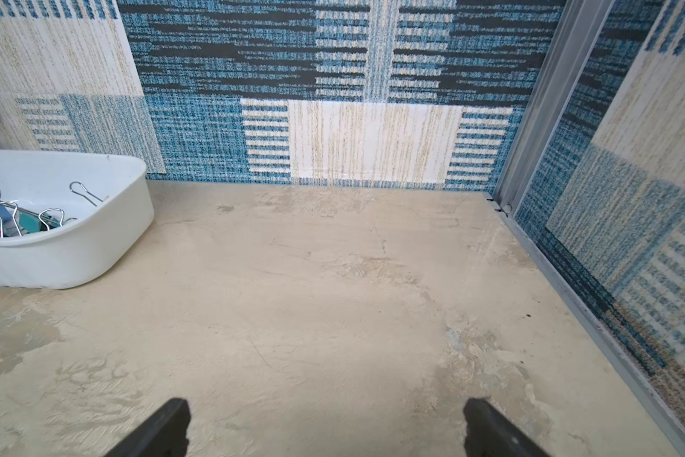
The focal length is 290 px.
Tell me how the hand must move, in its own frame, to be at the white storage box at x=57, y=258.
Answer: Left 23.8 centimeters, down 2.8 centimeters, forward 15.8 centimeters.
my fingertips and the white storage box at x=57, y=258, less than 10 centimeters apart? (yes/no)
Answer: No.
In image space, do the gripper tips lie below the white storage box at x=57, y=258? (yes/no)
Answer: Yes.
